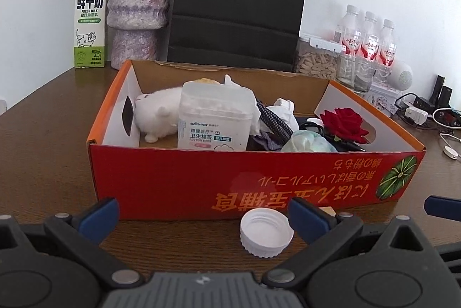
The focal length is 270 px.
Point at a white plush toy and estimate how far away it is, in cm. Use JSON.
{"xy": [155, 109], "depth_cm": 28.5}
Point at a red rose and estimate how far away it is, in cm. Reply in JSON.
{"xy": [344, 124], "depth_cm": 27.1}
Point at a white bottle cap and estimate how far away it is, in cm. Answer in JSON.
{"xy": [266, 231], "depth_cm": 18.5}
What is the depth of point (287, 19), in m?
0.468
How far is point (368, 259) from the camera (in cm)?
5.9
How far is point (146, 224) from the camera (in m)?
0.198
